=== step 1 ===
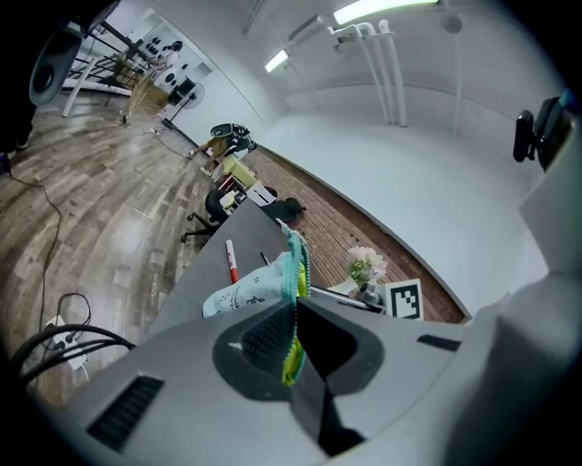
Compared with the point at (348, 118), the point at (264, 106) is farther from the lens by 1.48 meters.
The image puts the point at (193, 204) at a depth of 1.62 meters.
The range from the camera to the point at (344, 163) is 1.50 meters.
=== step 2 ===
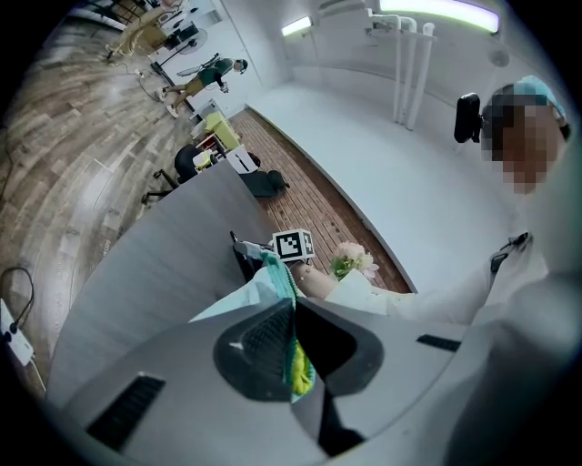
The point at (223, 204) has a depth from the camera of 0.43 meters.
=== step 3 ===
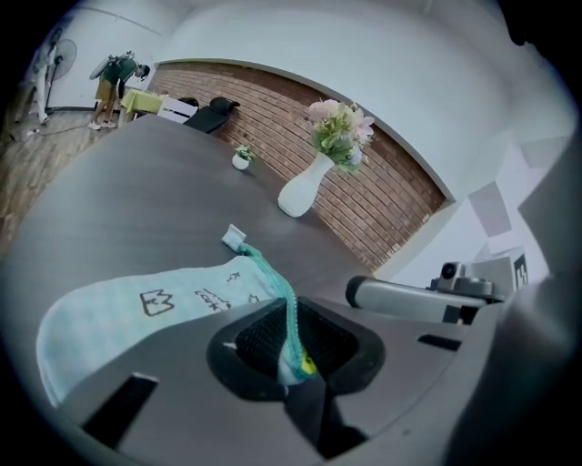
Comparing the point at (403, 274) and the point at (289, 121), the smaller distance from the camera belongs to the point at (403, 274).
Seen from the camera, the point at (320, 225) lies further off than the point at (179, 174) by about 0.33 meters.
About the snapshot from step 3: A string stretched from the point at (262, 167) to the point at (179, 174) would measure 0.59 meters.
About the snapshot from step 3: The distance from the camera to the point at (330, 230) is 0.60 meters.
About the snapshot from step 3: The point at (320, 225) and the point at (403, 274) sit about 0.68 meters from each other.
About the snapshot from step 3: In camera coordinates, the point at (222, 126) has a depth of 1.03 meters.
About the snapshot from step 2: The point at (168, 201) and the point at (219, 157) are 1.29 meters apart.
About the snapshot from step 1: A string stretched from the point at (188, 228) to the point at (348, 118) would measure 2.90 meters.
